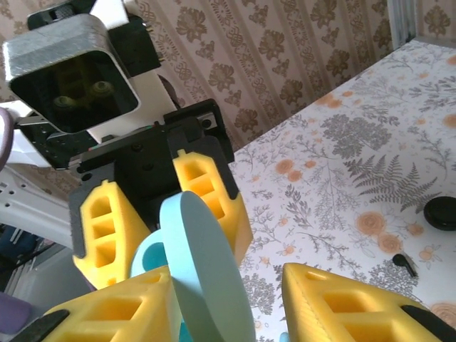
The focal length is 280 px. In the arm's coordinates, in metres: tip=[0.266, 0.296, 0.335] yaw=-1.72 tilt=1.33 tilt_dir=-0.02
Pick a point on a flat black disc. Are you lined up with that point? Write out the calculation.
Flat black disc: at (442, 211)
Spot straight below the gripper: (233, 276)
Gap right in the image ≈ 0.162 m
Gap up in the image ≈ 0.188 m
Image right, in the arm's axes = (cos(yaw), sin(yaw)) = (cos(-1.72), sin(-1.72)) = (-0.149, -0.989)
Image up, in the arm's axes = (-sin(yaw), cos(yaw)) = (0.989, -0.149)
Move = gap right × image right + gap up × image up = 0.162 × (-0.149, -0.989) + 0.188 × (0.989, -0.149) = (0.162, -0.188) m
Goal = tip + move = (0.266, 0.296) + (0.162, -0.188) = (0.428, 0.108) m
Length of the move = √(0.162² + (-0.188)²) = 0.248 m
Lined up (within 0.02 m)? 0.248 ≥ 0.02, so no
